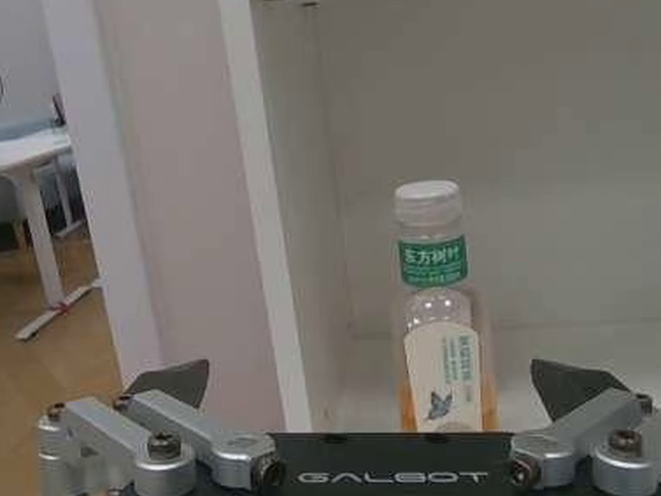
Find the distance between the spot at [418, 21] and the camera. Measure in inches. Around 23.8 in
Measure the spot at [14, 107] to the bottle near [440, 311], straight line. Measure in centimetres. Around 493.6 cm
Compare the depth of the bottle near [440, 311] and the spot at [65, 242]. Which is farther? The spot at [65, 242]
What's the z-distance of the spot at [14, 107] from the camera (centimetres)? Around 468.9 cm
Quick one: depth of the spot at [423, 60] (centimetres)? Around 61.4 cm
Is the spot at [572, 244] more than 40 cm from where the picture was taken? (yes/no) Yes
